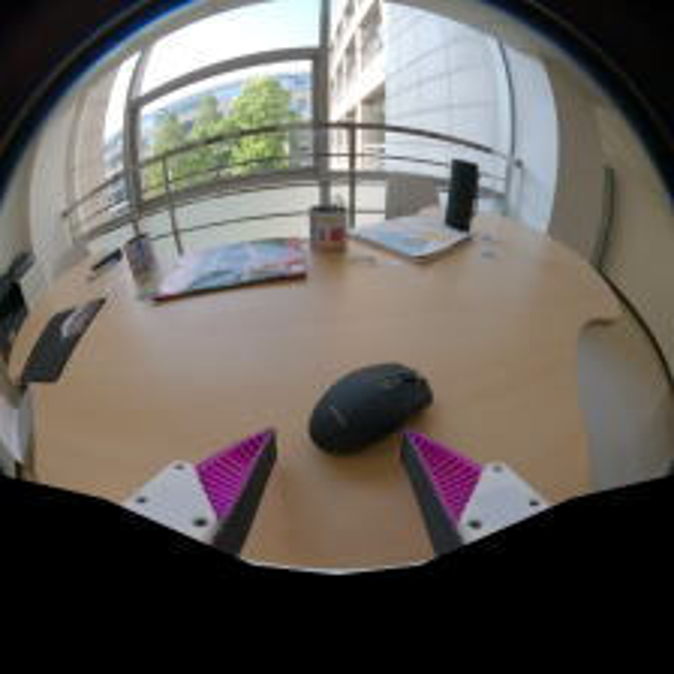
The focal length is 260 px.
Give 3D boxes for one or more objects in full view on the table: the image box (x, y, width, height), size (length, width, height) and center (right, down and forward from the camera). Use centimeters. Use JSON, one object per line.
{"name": "black computer mouse", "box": [310, 364, 123, 90], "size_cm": [10.2, 5.2, 3.8], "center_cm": [2.7, 5.9, 20.6]}

